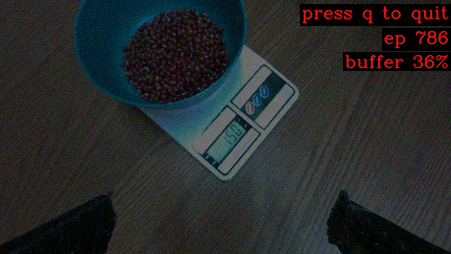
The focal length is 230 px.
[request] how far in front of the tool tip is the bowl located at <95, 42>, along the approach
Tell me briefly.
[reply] About 0.185 m.
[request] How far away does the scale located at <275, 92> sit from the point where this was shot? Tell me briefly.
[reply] 0.292 m, roughly.
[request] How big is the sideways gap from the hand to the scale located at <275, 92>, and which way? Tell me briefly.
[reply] Around 0.062 m to the right.
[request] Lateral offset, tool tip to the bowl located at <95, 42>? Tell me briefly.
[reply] Roughly 0.139 m to the left.
